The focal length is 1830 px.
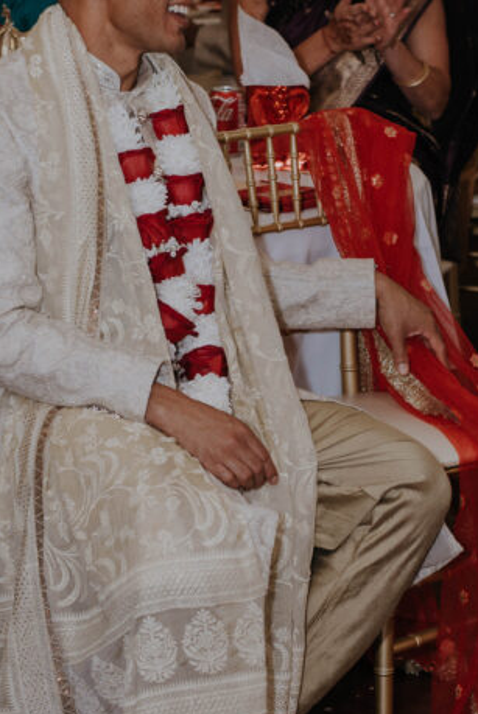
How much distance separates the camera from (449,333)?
116 inches

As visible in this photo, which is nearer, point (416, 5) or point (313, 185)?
point (313, 185)

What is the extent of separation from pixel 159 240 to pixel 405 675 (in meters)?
0.95

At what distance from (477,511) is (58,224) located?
0.77 m

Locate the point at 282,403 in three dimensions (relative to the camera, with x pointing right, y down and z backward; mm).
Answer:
(62, 67, -2624)

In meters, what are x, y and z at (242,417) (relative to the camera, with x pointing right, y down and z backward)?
(0.00, 0.09, -2.62)

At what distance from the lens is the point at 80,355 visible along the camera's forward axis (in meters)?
2.44

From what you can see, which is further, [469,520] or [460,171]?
[460,171]

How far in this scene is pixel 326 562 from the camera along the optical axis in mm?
2647

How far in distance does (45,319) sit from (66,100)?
0.32 m

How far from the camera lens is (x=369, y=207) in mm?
3100

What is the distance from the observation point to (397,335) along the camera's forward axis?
2871 mm

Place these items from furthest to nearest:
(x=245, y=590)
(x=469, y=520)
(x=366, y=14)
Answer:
(x=366, y=14) → (x=469, y=520) → (x=245, y=590)

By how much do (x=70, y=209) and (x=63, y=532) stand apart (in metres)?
0.45

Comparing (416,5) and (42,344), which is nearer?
(42,344)

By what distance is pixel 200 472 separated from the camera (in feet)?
7.91

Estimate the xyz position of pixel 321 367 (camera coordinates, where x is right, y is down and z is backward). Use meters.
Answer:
(0.15, 0.02, -3.25)

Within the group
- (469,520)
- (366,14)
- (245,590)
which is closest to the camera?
(245,590)

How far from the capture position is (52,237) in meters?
2.54

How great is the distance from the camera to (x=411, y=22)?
408 cm

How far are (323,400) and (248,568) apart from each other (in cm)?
54

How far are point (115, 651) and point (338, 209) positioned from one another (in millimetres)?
1007

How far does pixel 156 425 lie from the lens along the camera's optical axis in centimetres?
245
